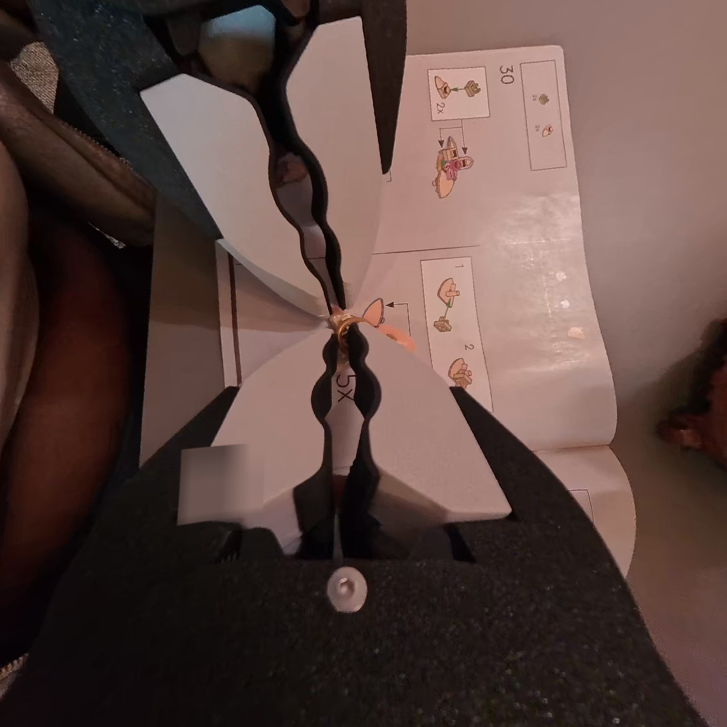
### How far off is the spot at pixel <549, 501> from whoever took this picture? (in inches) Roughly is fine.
Approximately 3 inches

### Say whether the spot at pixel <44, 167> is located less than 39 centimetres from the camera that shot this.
Yes

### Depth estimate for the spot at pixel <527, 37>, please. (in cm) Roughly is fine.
Approximately 17 centimetres

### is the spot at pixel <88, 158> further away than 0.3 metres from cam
No

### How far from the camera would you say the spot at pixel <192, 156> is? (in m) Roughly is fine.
Approximately 0.09 metres

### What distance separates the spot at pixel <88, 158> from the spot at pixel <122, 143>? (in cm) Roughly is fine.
Approximately 16 centimetres

